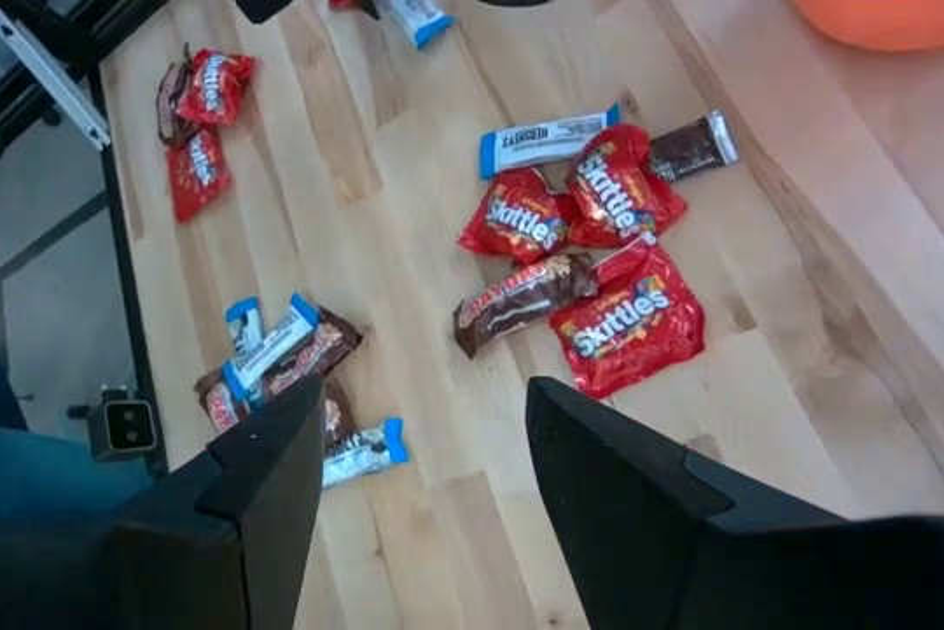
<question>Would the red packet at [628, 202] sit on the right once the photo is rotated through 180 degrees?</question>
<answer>No.</answer>
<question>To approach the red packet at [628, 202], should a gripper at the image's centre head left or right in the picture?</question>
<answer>Right.</answer>
